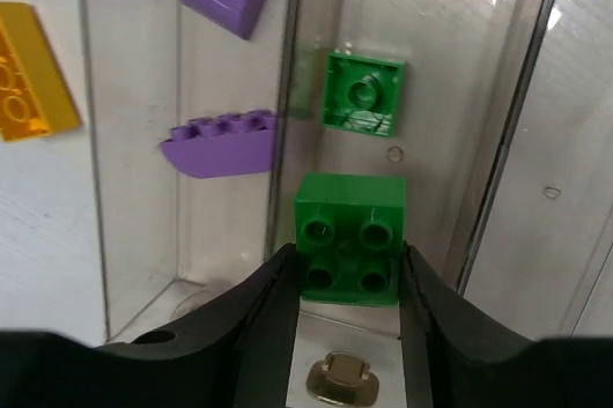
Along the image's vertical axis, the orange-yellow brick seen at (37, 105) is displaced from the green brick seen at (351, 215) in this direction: up.
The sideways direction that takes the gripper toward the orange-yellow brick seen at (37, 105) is left.
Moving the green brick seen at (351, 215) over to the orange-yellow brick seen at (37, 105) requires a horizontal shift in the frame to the left.
